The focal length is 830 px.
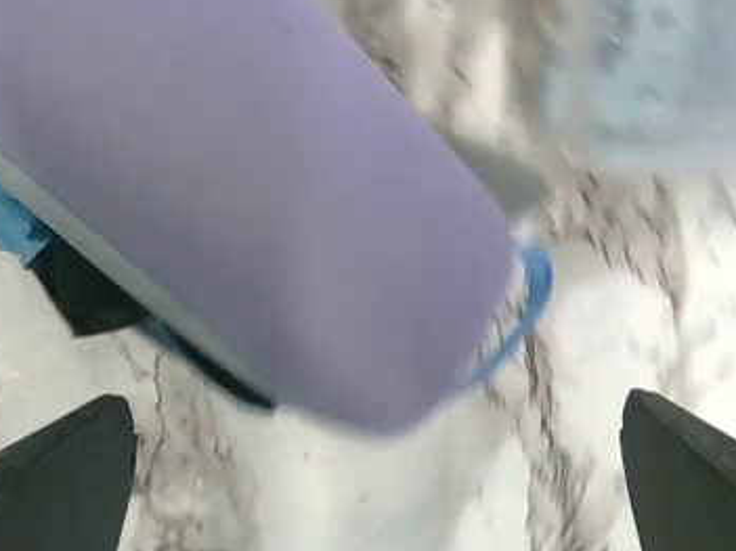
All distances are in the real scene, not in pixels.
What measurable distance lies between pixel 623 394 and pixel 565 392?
21 mm

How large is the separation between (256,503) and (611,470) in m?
0.116

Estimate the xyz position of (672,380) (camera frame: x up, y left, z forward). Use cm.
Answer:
(-3.4, -9.9, 26.2)

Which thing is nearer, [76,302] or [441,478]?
[76,302]

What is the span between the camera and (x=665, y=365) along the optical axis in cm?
26.0

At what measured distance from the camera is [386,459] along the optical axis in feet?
0.821

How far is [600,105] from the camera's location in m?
0.223

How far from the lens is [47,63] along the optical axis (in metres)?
0.154

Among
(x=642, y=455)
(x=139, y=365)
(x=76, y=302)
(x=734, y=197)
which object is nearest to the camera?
(x=642, y=455)

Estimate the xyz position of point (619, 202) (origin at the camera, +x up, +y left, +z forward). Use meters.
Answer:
(0.022, -0.075, 0.241)

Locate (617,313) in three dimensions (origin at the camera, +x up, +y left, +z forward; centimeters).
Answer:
(-1.2, -7.7, 25.1)

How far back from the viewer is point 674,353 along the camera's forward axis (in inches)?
10.21

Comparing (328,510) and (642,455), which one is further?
(328,510)

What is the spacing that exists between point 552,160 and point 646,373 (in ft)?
0.257

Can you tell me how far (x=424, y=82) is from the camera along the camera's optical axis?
0.727 feet

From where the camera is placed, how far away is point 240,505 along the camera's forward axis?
0.804 feet

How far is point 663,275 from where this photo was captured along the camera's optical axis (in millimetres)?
251

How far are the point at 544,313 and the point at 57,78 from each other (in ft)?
0.495

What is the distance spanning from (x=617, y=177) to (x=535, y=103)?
3.4 cm

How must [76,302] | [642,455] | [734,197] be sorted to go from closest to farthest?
[642,455], [76,302], [734,197]

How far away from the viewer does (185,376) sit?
23.1 cm

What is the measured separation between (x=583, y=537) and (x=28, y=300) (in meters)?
0.189

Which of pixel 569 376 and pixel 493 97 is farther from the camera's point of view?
pixel 569 376
